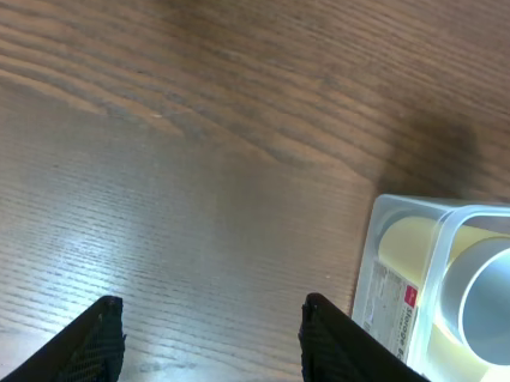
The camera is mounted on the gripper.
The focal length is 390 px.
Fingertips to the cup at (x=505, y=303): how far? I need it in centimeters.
24.5 cm.
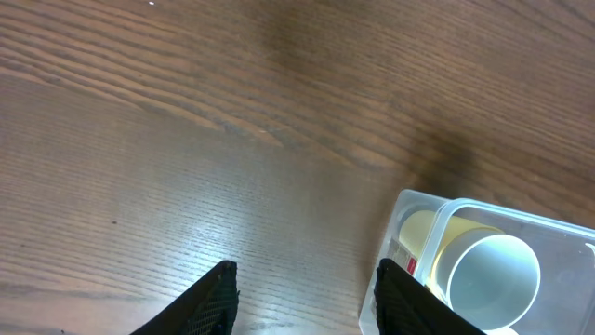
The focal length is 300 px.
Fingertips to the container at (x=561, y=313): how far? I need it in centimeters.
44.8 cm.
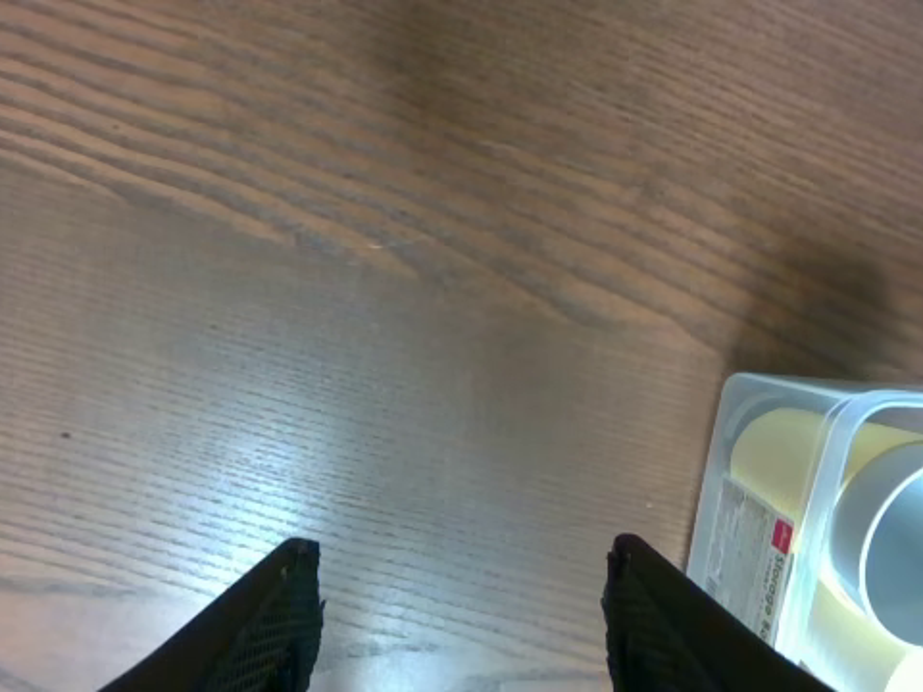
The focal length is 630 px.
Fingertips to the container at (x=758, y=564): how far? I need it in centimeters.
22.1 cm.
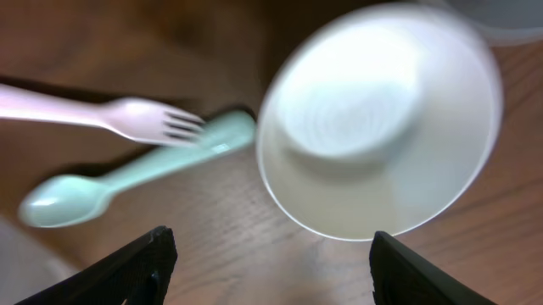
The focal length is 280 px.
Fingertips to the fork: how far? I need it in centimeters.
11.5 cm.
